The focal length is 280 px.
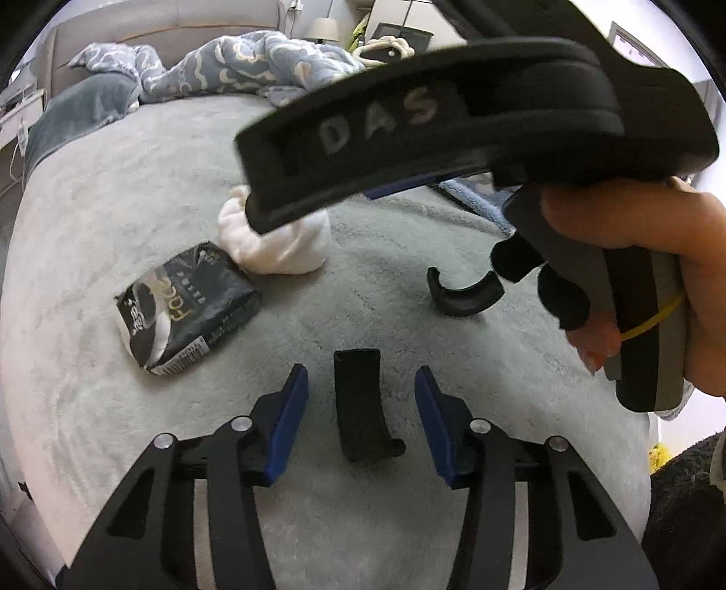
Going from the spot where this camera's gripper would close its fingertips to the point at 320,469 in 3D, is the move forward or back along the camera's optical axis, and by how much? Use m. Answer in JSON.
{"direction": "back", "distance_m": 0.033}

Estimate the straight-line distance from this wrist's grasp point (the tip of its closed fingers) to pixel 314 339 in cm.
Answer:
2.9

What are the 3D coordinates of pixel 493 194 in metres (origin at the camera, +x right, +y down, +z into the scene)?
(0.146, -0.117, 0.267)

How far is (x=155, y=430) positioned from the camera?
0.087 metres

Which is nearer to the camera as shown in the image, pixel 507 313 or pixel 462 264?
pixel 507 313

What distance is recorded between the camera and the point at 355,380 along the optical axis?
11.7 cm

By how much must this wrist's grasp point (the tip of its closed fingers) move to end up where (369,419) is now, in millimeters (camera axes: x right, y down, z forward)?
(4, 14, -22)

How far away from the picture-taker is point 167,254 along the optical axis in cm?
15.2

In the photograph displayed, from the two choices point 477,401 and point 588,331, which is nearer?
point 588,331

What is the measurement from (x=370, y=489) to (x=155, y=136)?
51.8 centimetres

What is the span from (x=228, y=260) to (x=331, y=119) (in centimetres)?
11.7

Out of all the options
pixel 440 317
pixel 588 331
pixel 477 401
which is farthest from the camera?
pixel 440 317

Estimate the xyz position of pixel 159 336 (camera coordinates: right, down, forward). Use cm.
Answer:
(-8.8, 1.5, 9.8)

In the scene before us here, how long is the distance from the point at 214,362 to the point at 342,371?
0.061 metres

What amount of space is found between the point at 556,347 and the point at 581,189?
0.165 metres

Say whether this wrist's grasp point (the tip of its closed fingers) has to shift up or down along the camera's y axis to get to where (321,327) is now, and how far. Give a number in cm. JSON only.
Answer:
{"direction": "up", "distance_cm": 2.1}

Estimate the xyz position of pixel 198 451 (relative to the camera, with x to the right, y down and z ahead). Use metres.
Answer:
(-0.050, 0.047, 0.067)

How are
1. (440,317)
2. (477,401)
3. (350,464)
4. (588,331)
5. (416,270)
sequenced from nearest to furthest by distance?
1. (588,331)
2. (350,464)
3. (477,401)
4. (440,317)
5. (416,270)

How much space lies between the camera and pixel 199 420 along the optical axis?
0.097m

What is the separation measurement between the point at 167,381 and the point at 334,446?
8.3 cm

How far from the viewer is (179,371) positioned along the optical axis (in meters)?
0.107

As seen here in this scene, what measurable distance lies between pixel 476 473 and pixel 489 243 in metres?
0.229

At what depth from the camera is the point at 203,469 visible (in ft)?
0.202

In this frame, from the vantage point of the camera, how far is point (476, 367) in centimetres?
14.7

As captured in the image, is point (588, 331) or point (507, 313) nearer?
point (588, 331)

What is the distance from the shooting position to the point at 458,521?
0.088 metres

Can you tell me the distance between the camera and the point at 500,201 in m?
0.263
